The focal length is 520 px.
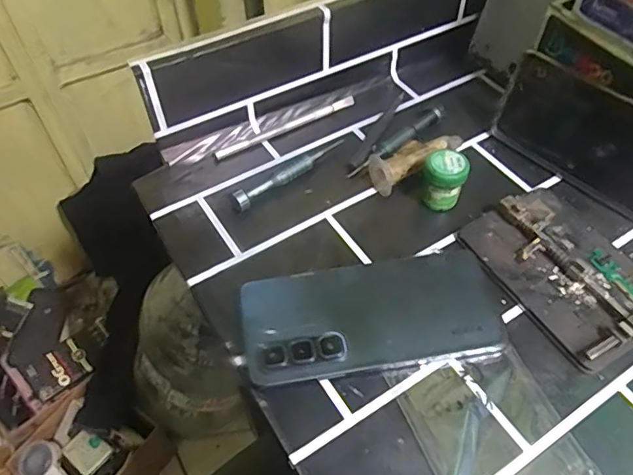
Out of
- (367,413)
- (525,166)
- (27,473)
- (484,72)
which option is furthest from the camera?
(27,473)

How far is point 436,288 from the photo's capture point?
355mm

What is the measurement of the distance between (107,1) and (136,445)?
77.0cm

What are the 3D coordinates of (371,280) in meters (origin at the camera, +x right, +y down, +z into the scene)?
(0.037, 0.029, 0.357)

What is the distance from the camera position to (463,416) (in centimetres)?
31.3

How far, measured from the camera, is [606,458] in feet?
0.978

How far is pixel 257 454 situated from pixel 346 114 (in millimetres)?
364

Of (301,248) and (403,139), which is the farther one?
(403,139)

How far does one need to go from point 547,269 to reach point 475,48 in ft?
0.894

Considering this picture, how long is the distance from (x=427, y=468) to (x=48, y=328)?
0.970 meters

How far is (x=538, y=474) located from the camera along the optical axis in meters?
0.291

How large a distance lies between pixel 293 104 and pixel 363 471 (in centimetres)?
31.0

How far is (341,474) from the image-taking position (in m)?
0.293

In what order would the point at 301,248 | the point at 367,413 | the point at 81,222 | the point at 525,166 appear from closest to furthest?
the point at 367,413, the point at 301,248, the point at 525,166, the point at 81,222

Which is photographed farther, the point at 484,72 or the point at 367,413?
the point at 484,72

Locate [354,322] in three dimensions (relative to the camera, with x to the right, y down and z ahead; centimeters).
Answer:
(2.5, 5.5, 33.8)

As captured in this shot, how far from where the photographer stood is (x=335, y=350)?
12.84 inches

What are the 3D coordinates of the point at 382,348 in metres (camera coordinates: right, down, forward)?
(0.041, 0.070, 0.330)

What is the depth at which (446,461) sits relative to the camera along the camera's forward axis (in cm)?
29.8

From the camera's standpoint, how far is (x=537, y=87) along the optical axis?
49.5 cm

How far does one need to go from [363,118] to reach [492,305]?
0.212m

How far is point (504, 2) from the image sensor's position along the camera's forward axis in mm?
502

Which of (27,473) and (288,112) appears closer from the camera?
(288,112)
